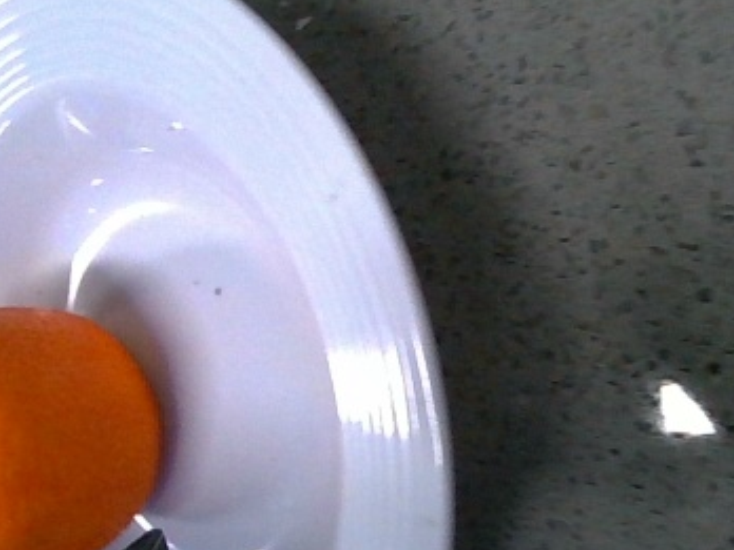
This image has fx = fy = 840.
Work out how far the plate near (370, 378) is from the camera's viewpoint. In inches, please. 6.0 inches
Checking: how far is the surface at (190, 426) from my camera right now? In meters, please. 0.225 meters
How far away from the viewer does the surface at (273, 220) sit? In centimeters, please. 16.4 centimeters
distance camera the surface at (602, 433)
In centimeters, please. 16.0 centimeters
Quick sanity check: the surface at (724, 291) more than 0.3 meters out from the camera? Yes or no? No
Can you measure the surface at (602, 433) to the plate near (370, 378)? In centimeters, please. 4.8 centimeters
